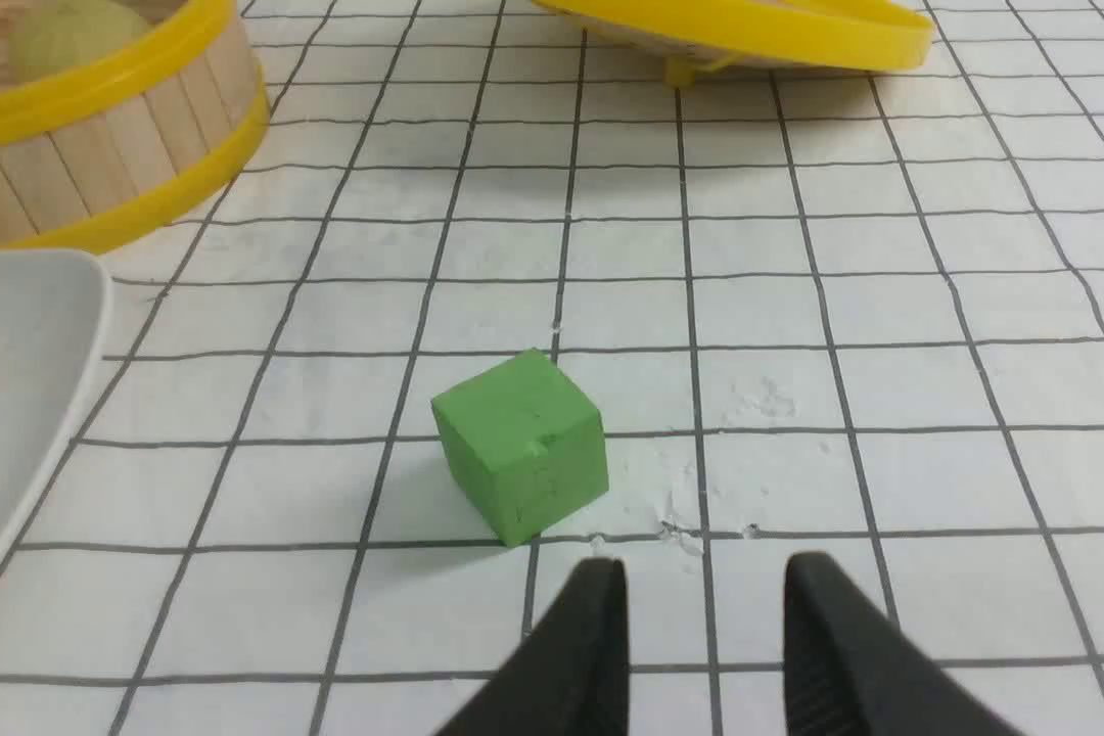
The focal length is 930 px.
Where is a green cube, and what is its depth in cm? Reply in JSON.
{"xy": [521, 444], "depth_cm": 24.1}
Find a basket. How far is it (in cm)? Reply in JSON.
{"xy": [126, 143], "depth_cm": 34.7}
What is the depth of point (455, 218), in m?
0.376
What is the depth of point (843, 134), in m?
0.422
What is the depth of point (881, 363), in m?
0.314
